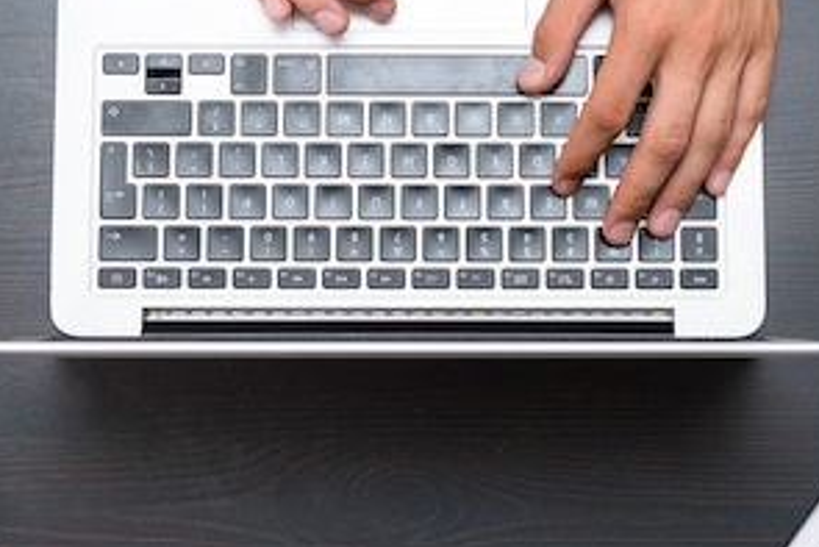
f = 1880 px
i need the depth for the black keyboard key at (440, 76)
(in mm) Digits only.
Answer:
816
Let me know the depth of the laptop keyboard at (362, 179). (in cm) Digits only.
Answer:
80.9
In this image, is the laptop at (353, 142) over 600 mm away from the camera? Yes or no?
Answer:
yes
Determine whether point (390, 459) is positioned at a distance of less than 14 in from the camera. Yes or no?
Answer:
no
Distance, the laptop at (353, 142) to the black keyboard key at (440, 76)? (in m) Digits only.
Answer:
0.047
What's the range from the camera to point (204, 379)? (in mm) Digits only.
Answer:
845
